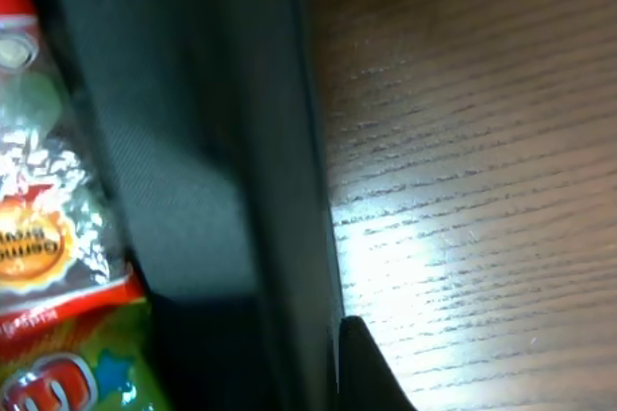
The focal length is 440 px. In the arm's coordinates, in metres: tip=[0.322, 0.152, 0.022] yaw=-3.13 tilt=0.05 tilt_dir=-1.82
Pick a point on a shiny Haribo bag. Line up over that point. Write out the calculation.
Shiny Haribo bag: pixel (23, 308)
Spot straight below the gripper: (321, 273)
Offset right in the image ≈ -0.065 m
Offset up in the image ≈ 0.010 m (measured in the arm's xy plane; from this camera angle, the point appears below the landing spot)
Image right, in the arm's axes = (cos(yaw), sin(yaw)) = (cos(-3.13), sin(-3.13)) = (-1.000, -0.012)
Image up, in the arm's axes = (-sin(yaw), cos(yaw)) = (0.012, -1.000)
Move = offset right · image right + offset up · image up = -0.065 · (-1.000, -0.012) + 0.010 · (0.012, -1.000) = (0.065, -0.009) m
Goal = tip + move = (0.322, 0.152) + (0.065, -0.009) = (0.387, 0.143) m
Distance to move = √(0.065² + (-0.009)²) = 0.066 m
Already lined up (within 0.02 m)? 0.066 ≥ 0.02, so no
